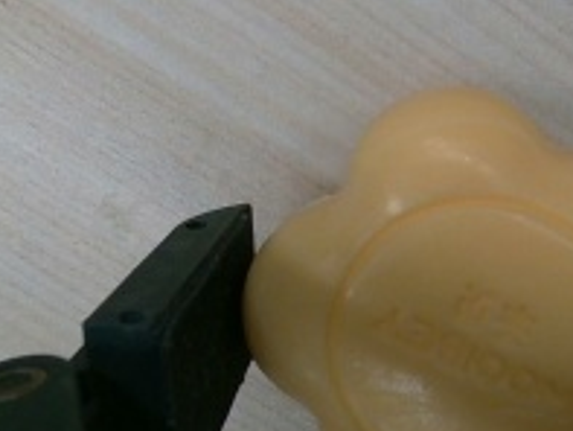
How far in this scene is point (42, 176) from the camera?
0.131 m

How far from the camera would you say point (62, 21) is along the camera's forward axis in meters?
0.126

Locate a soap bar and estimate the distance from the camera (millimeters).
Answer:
[475, 318], 67 millimeters

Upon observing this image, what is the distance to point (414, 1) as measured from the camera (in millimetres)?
110

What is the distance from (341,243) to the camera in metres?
0.074

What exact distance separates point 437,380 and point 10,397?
0.044m

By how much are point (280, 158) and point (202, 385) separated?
0.052 meters

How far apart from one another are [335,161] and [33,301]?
6.6 centimetres

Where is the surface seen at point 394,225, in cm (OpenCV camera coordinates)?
(1.2, 0.1, 6.9)

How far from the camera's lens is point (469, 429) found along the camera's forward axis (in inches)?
2.69

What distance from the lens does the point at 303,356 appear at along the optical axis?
0.077m

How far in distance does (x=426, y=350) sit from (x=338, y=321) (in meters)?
0.010

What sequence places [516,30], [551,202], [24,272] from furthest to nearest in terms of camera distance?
1. [24,272]
2. [516,30]
3. [551,202]

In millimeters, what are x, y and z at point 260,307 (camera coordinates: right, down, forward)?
(-3, 11, 81)

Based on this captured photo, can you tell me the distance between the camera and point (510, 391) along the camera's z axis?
6.7cm

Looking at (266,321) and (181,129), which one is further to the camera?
(181,129)

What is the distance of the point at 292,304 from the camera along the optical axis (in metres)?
0.078

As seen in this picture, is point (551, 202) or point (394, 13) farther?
point (394, 13)
